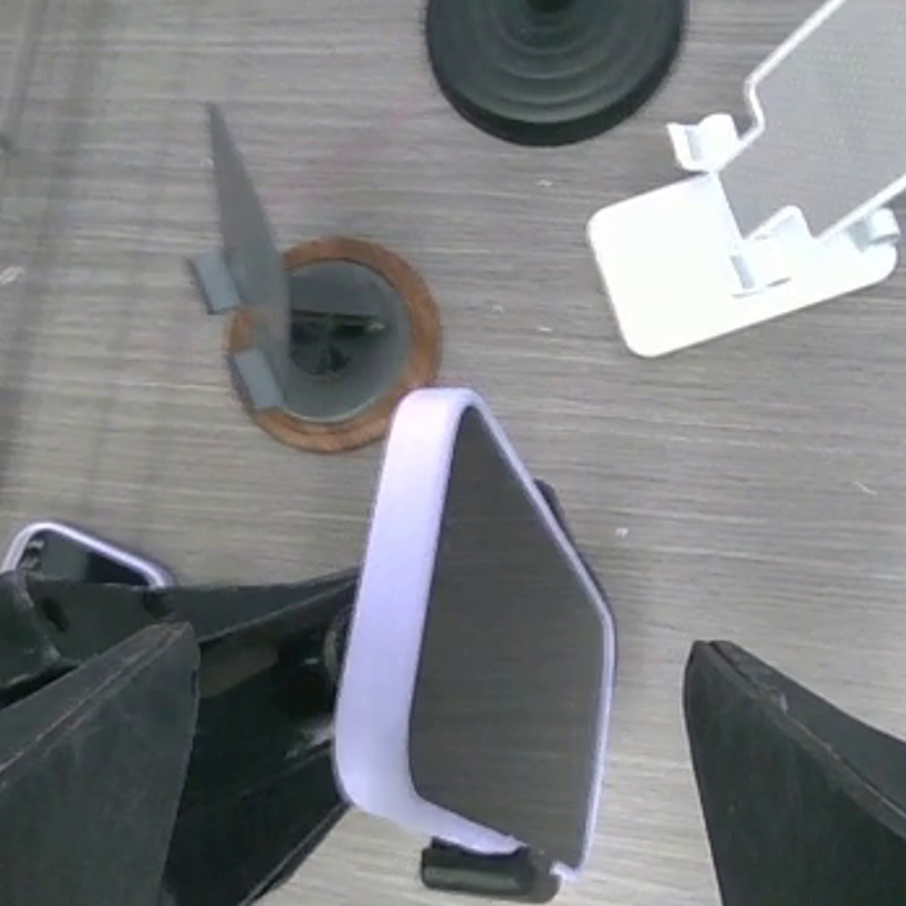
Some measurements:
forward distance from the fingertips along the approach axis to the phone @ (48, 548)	0.197 m
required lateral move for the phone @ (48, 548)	Left
